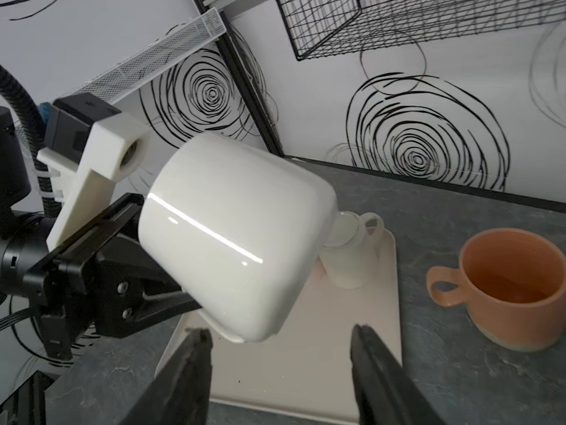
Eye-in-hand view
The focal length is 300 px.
The along-axis distance from the fingertips to the beige tray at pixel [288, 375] works out to 18.0 cm.
The estimated depth of the orange mug at pixel [510, 277] from the camera is 34.6 cm.
Relative to the jaws, the side-to-side position of the beige tray is 1.4 cm right.
To be level with the white mug at pixel [348, 253], the gripper must still advance 26.2 cm.
Seen from the wrist camera, the beige tray sits off the gripper axis vertically, at 32.2 cm down.
To line up with the orange mug at pixel [510, 277], the gripper must shift right.
